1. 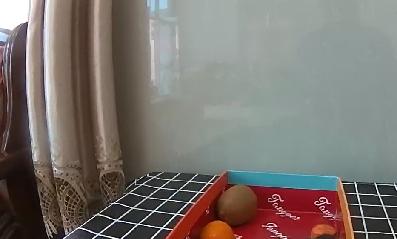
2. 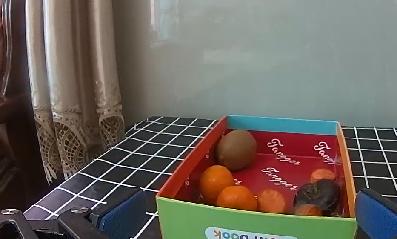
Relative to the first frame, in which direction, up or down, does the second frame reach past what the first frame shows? down
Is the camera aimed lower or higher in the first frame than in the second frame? higher
